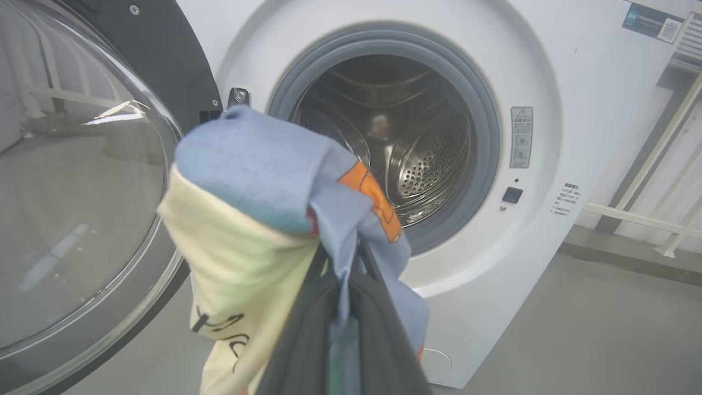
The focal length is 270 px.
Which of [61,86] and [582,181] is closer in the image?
[61,86]

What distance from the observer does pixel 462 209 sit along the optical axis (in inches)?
15.16

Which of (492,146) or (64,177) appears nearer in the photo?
(64,177)

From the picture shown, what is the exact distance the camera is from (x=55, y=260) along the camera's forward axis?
20.8 centimetres

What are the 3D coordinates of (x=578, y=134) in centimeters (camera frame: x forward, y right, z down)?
(31.1, 27.2, -6.7)

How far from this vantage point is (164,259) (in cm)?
25.0

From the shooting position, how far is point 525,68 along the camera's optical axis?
299 millimetres

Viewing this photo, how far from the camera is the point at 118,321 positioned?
218 mm

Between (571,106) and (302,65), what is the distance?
31.6cm

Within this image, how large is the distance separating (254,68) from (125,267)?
0.848 feet

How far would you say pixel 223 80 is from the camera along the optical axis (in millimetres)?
325

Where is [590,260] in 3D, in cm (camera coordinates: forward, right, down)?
(112.1, 103.4, 29.9)

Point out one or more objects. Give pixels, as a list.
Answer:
- clothes [257,180]

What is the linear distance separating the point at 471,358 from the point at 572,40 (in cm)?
51.1

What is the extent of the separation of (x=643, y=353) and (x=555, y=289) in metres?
0.266

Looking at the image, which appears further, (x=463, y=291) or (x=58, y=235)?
(x=463, y=291)

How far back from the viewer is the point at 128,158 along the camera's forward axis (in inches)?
8.92

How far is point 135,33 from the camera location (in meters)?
0.203
